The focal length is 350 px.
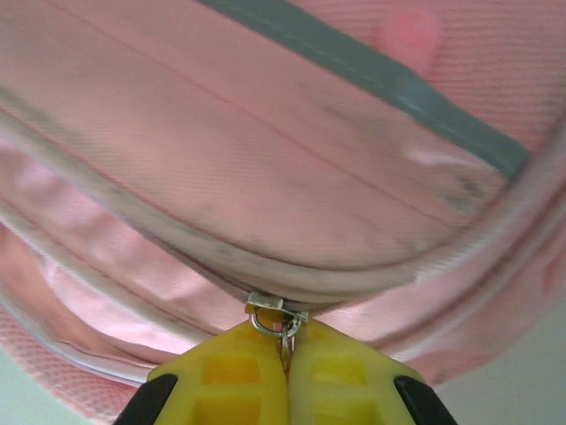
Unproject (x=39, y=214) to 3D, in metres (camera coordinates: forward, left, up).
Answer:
(0.115, 0.081, -0.001)

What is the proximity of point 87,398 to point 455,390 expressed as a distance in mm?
181

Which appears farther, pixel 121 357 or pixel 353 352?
pixel 121 357

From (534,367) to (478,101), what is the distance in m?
0.162

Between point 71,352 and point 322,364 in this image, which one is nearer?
point 322,364

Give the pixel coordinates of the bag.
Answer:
[266,159]

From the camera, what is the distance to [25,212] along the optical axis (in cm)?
11.6

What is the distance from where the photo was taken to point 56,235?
0.115 m

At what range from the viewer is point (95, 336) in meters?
0.145

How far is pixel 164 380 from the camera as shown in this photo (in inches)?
2.44

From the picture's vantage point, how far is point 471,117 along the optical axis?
0.314 feet

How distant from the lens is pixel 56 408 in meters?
0.221

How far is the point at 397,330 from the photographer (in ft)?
0.399

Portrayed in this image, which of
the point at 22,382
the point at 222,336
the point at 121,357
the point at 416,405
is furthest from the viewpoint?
the point at 22,382

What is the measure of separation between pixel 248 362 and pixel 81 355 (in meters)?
0.111

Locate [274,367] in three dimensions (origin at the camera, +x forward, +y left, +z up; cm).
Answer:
(6.7, 0.1, -3.0)

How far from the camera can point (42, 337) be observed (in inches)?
5.82

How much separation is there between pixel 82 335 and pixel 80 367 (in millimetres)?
14
